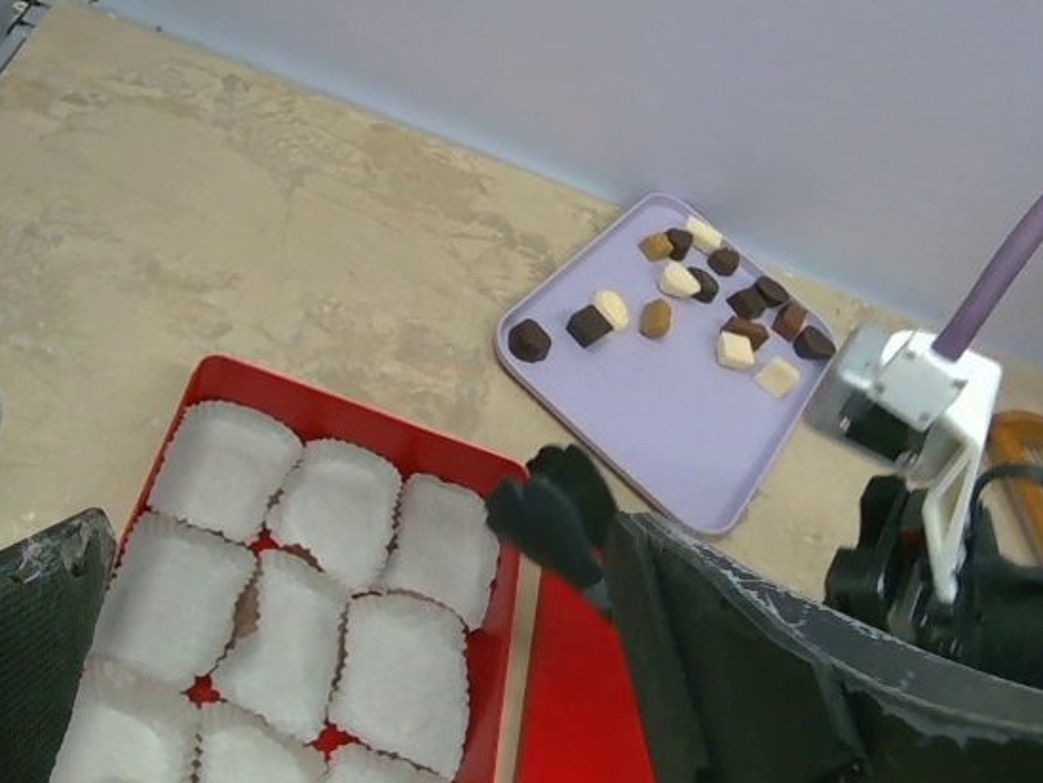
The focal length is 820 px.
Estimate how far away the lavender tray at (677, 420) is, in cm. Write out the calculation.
Actual size: about 22.4 cm
Opposite edges: (568, 260), (777, 451)
Size in pixels = sqrt((777 - 568)^2 + (451 - 260)^2) = 283 px
Depth = focal length * actual size / size in pixels = 820 * 22.4 / 283 = 64.9 cm
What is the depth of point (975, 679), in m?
0.078
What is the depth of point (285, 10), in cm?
66.1
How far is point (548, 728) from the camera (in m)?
0.455
